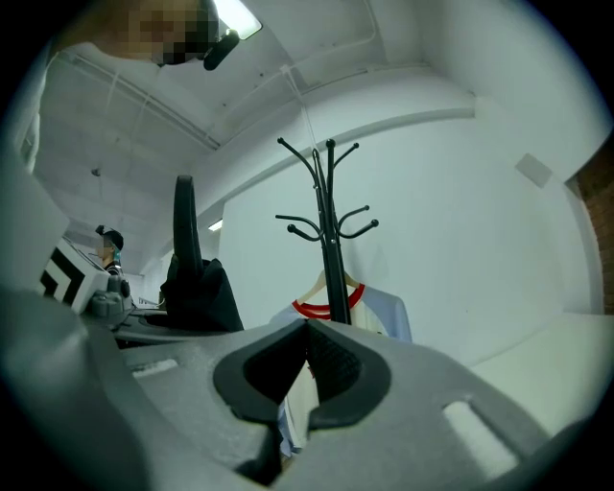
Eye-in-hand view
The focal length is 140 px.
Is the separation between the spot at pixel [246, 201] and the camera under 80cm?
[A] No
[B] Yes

[A] No

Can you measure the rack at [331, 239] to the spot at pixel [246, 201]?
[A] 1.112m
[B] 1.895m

[A] 1.112m

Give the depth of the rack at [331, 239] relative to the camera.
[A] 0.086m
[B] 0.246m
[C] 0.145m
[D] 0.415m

[D] 0.415m

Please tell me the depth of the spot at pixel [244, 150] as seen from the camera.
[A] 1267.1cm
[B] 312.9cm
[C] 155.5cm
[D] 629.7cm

[C] 155.5cm

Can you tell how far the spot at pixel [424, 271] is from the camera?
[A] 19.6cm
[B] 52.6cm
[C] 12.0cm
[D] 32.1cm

[B] 52.6cm

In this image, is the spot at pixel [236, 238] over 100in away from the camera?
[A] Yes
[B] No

[B] No

